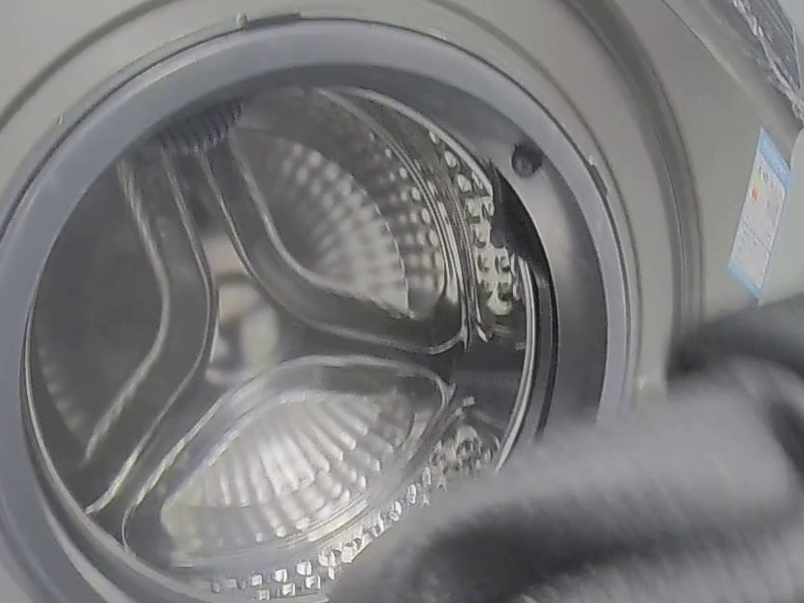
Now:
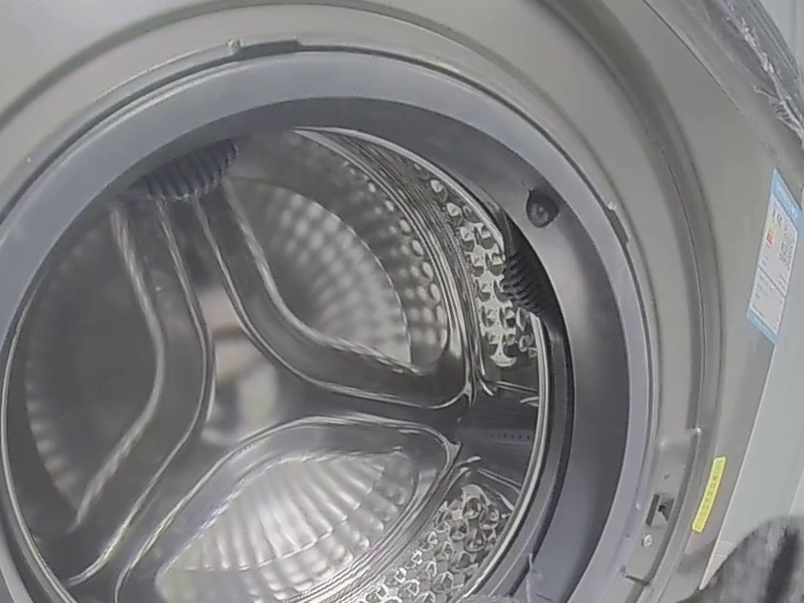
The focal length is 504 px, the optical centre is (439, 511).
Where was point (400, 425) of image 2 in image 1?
[397, 367]
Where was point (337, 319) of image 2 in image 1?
[337, 264]
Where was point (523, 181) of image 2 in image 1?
[508, 136]
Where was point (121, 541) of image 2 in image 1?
[128, 476]
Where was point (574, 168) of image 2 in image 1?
[556, 124]
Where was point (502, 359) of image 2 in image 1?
[498, 305]
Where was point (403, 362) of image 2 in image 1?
[401, 307]
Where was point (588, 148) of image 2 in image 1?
[570, 106]
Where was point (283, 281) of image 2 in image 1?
[285, 228]
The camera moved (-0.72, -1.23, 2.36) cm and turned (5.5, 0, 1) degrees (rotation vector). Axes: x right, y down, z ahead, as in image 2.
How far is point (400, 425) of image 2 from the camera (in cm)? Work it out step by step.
Match in image 1: (397, 367)
Lens distortion: small
Corrected for the turn = (397, 367) rotated by (-5.5, 0, -1) degrees = (396, 419)
Parallax in y = 419 - 425 = -6 px, too small to triangulate
Depth by eye ~ 53.7 cm
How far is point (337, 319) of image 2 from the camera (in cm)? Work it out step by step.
Match in image 1: (337, 264)
Lens distortion: too large to triangulate
Depth by eye ~ 45.1 cm
